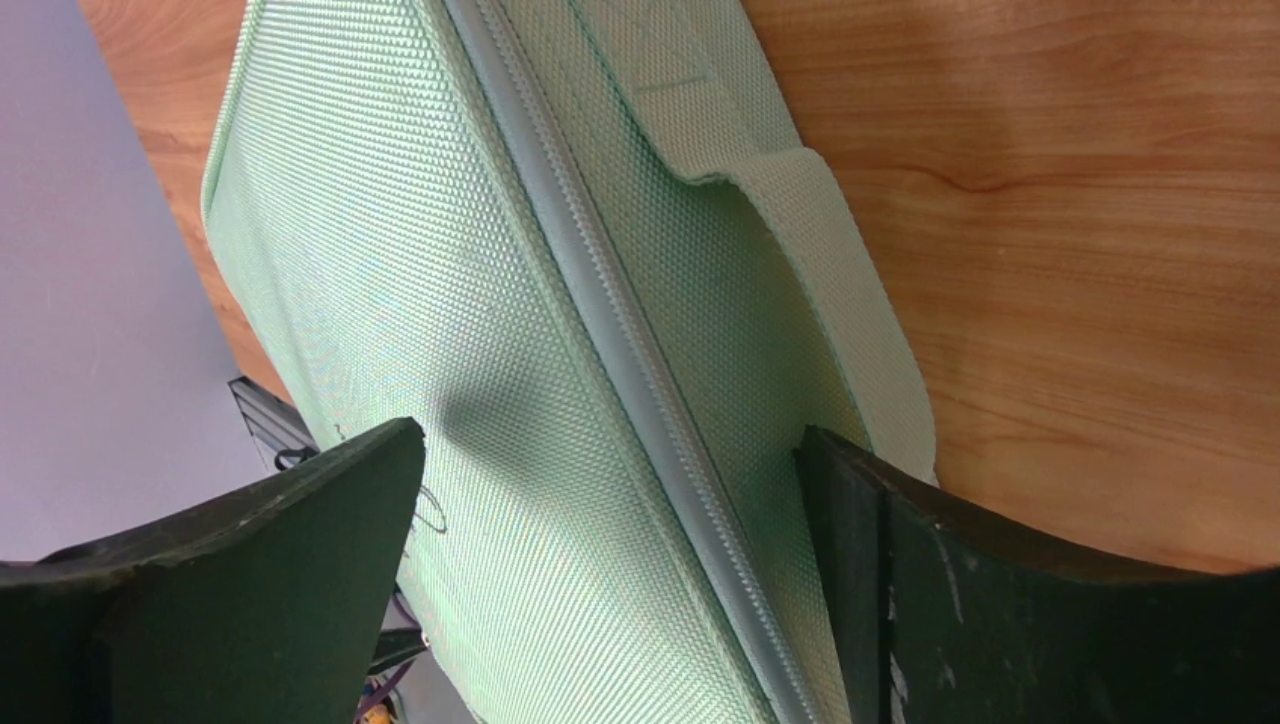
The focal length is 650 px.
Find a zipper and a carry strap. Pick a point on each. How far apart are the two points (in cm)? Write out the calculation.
Zipper: at (589, 263), depth ≈ 11.5 cm
Carry strap: at (713, 147), depth ≈ 12.8 cm
Difference in the image plane ≈ 3.4 cm
Depth difference = 12.8 − 11.5 = 1.3 cm
Distance = √(difference in the image plane² + depth difference²) = √(3.4² + 1.3²) = 3.6 cm
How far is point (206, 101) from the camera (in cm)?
46.0
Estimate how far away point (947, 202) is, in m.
0.16
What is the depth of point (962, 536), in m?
0.08
